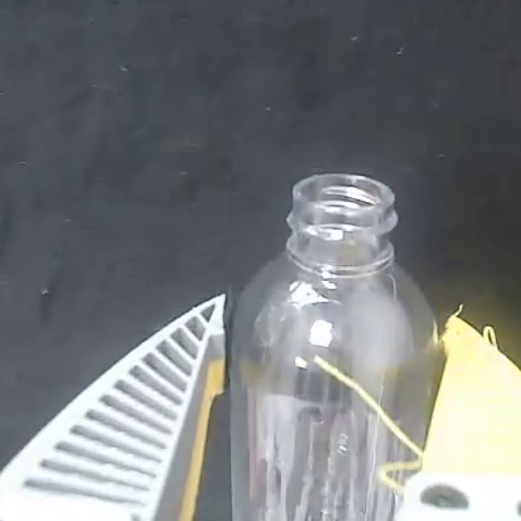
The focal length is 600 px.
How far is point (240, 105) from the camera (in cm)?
19.8
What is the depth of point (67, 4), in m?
0.202
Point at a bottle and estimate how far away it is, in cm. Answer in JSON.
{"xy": [333, 303], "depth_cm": 11.2}
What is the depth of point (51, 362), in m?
0.211
